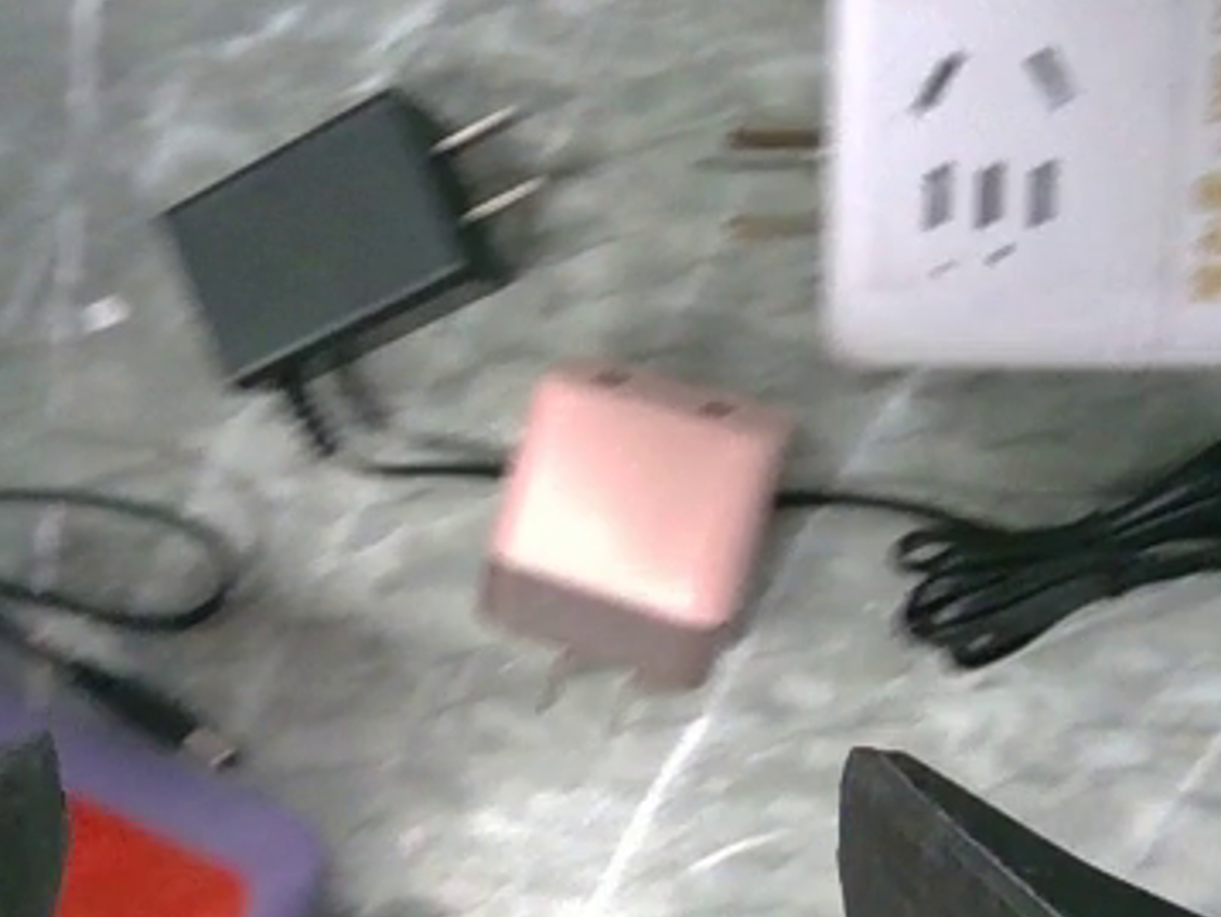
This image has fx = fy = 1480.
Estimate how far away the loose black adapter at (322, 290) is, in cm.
26.4
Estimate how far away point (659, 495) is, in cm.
23.3
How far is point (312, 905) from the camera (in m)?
0.293
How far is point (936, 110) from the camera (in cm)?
18.8
